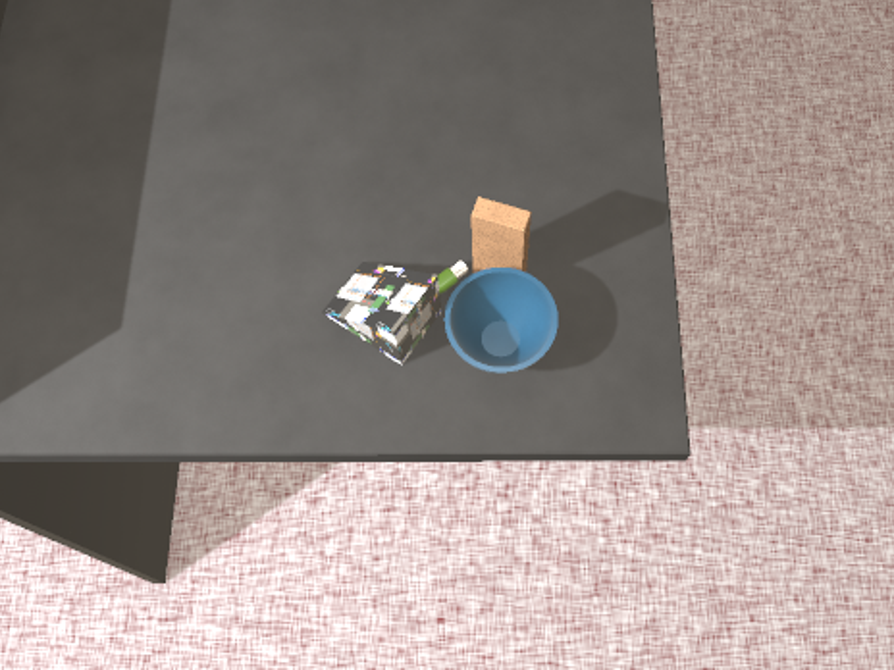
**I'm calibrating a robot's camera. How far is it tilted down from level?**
69°

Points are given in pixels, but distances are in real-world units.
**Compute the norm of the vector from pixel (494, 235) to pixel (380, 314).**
0.13 m

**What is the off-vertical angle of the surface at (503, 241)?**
0°

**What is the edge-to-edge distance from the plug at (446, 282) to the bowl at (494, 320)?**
0.04 m

